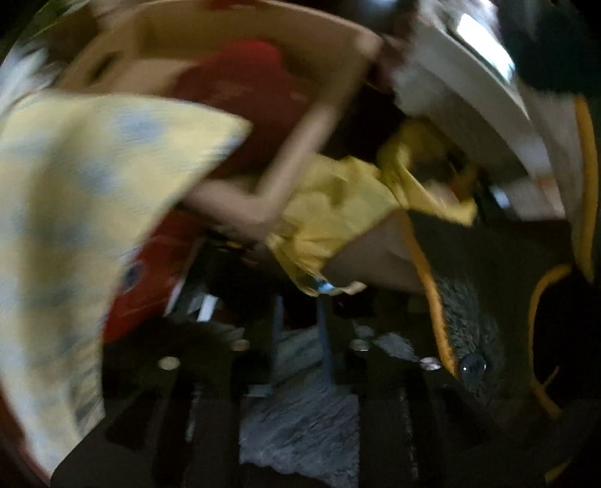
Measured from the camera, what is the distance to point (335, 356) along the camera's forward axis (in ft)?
0.259

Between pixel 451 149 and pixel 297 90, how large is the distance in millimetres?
546

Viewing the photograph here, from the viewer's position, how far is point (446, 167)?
579mm

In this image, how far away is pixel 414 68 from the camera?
1.174 ft

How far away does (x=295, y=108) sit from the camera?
0.266 metres

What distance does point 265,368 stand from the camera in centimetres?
7.5

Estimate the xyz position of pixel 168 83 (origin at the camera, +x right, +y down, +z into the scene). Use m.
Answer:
(-0.208, -0.259, 0.267)

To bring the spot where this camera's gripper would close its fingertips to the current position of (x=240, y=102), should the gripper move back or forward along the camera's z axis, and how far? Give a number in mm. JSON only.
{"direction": "forward", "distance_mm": 115}

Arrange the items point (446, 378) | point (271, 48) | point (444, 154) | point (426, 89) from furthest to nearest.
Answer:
point (444, 154)
point (426, 89)
point (271, 48)
point (446, 378)

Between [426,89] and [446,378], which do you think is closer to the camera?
[446,378]

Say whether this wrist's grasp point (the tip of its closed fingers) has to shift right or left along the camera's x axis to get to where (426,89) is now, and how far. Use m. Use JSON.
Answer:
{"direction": "right", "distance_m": 0.306}

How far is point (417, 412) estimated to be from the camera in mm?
51

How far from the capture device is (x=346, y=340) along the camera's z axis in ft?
0.278

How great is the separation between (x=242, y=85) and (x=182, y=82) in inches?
3.86

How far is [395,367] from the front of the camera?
6.7 cm

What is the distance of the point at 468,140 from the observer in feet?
1.498

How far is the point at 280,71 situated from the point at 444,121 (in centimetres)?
47.1

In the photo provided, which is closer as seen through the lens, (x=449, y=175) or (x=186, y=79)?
(x=186, y=79)

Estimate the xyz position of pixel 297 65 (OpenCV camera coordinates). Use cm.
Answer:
(-0.1, -27.1, 28.1)

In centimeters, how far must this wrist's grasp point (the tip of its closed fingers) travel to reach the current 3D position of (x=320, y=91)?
31.0

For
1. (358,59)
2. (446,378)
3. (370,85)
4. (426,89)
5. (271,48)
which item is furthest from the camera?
(370,85)

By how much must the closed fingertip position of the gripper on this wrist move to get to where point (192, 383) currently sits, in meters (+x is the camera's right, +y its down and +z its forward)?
(-0.033, 0.010, -0.071)

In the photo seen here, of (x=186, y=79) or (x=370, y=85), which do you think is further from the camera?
(x=370, y=85)

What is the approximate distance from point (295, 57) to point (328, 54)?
0.056 m

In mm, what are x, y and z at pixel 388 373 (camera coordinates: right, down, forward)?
(30, 43, 65)

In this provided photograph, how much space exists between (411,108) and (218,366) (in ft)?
2.223

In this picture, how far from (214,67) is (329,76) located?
0.165 meters
